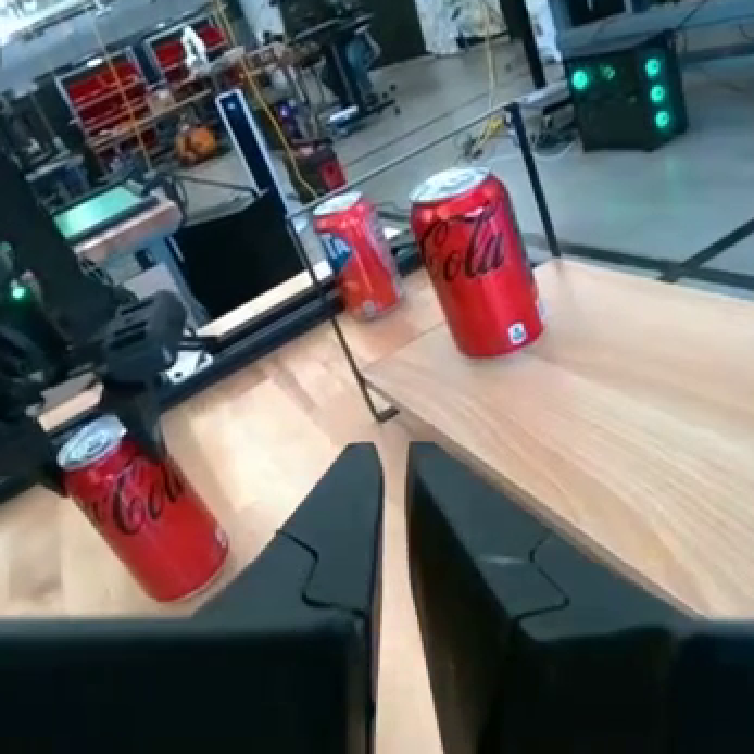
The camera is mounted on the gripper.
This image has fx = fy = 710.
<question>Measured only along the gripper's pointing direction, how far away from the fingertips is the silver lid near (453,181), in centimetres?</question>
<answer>37.5 centimetres.</answer>
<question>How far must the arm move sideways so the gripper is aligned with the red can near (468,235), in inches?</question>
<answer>3.1 inches to the right.</answer>
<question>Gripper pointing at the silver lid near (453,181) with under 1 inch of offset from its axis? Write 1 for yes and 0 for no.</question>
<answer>0</answer>
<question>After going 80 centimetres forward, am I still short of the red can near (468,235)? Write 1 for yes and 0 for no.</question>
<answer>0</answer>
